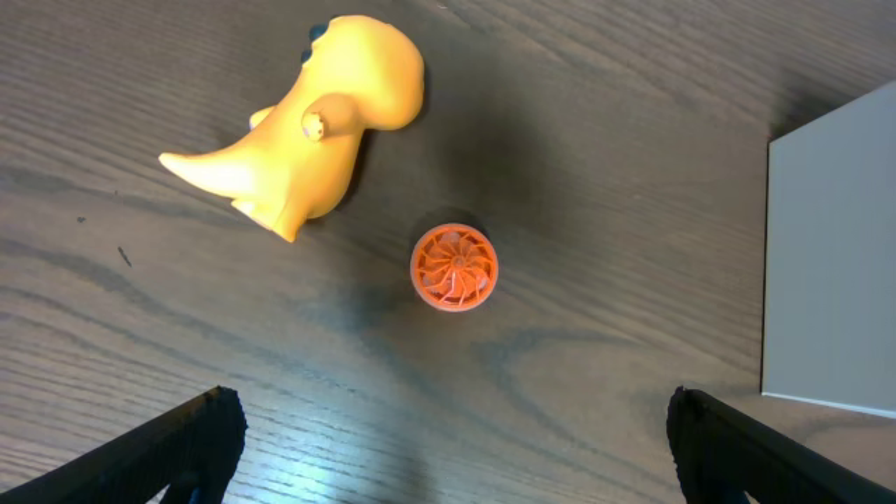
**Does the direction the gripper faces take it within 3.3 cm of the orange disc at column 455, row 258? Return a boolean.**
false

**To aim at the yellow dinosaur toy at column 282, row 170, where should the TCP go, across and up or down, in cm? Tell me briefly.**
Slide 8.4 cm to the left and 1.0 cm up.

**Suppose you drive the end effector forward by 6 cm. Would you still come up short of the yellow dinosaur toy at column 282, row 170? Return a boolean.**
true

**Along the direction of approach, how far does the orange disc at column 455, row 258 lie ahead of the tips, in cm? Tell me briefly.**
16.2 cm in the pointing direction.

